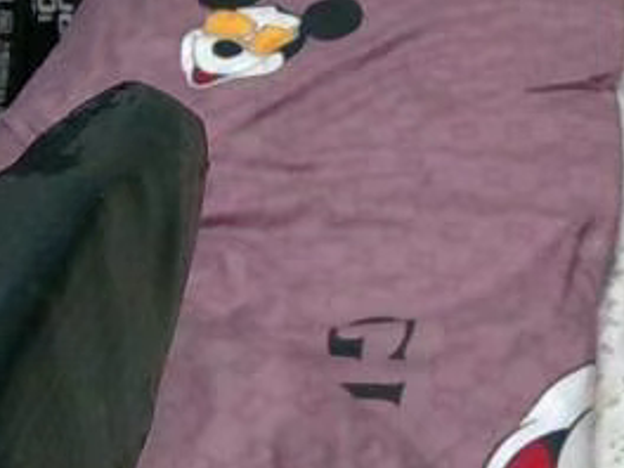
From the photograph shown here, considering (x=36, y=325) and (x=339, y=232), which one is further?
(x=339, y=232)

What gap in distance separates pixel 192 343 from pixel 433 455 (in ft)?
0.391

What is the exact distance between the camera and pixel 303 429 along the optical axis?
1.347 feet

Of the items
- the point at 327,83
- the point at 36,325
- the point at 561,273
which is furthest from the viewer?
the point at 327,83

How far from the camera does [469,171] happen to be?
1.857ft

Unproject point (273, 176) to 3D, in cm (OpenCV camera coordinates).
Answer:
(-2.3, -3.6, 59.2)

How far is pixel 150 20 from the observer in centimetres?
74.3

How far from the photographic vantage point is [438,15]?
682 millimetres

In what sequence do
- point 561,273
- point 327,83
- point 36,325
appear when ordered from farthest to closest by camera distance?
point 327,83 > point 561,273 > point 36,325

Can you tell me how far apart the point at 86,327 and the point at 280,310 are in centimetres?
44.5

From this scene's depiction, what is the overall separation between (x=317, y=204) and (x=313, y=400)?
173mm

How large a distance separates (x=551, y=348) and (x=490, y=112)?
0.191 meters

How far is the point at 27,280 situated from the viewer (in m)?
0.067

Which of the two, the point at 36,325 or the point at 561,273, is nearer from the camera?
the point at 36,325

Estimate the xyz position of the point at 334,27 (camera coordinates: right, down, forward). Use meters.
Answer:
(0.016, -0.150, 0.695)

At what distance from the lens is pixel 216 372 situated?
432mm

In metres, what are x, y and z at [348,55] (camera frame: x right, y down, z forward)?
(0.025, -0.125, 0.670)

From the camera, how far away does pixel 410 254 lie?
1.731 ft

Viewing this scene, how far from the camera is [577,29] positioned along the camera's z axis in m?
0.650

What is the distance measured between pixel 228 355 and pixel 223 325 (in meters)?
0.084

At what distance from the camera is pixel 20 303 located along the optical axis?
0.066 metres

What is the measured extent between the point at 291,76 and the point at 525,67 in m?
0.160
